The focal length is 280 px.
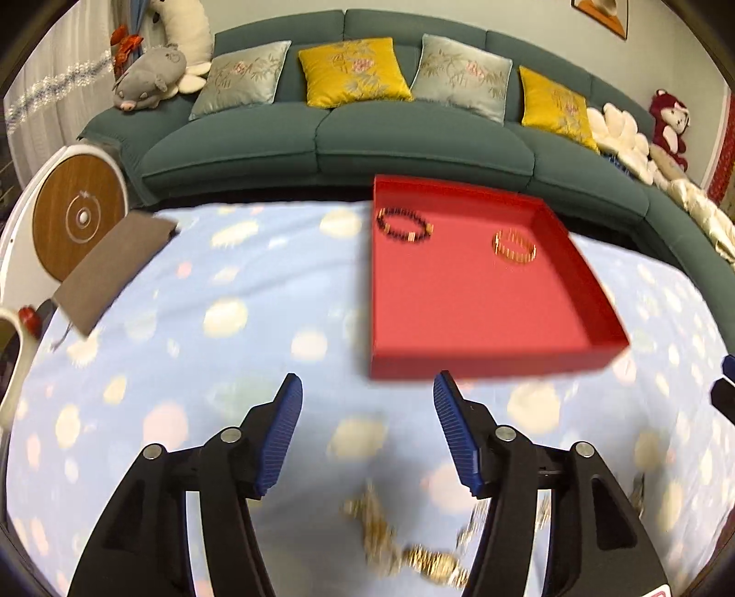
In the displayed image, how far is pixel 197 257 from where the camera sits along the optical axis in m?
0.292

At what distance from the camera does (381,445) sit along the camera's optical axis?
7.05 inches

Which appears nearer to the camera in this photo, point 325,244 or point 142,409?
point 142,409

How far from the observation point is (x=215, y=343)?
0.728 ft

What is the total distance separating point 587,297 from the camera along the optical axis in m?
0.243

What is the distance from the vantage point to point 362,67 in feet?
2.693

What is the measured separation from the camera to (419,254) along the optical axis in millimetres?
304

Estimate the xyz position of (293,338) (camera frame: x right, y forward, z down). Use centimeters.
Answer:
(-6.3, 23.1, 2.5)

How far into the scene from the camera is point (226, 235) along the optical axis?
0.317 meters

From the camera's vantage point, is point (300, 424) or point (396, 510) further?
point (300, 424)

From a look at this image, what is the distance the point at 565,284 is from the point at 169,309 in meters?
0.443

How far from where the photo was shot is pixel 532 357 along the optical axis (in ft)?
0.580

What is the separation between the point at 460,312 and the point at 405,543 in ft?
0.656

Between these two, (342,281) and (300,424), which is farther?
(342,281)

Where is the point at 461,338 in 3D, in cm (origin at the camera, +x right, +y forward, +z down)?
(8.0, 23.7, 2.6)

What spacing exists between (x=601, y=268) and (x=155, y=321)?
1.889ft

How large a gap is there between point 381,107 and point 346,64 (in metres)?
0.296
